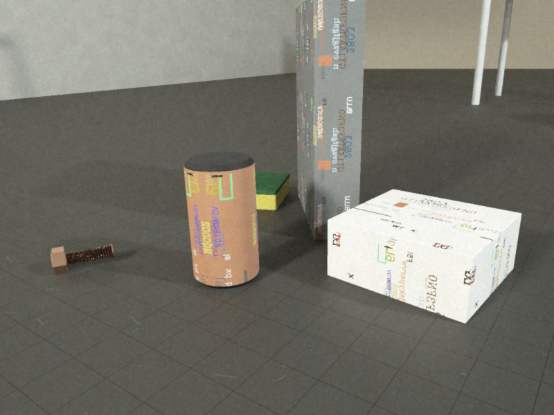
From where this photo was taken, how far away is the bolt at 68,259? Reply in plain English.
It's about 48.3 cm away.
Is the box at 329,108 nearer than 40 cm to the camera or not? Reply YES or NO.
NO
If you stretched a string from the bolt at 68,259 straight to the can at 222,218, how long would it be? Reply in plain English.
It's about 18.7 cm.
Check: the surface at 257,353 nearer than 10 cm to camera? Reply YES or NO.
NO
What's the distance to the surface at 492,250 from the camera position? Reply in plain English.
Somewhere near 39.3 cm.
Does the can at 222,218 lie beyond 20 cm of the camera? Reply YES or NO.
YES
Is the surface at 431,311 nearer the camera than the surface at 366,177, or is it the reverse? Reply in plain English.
The surface at 431,311 is nearer.
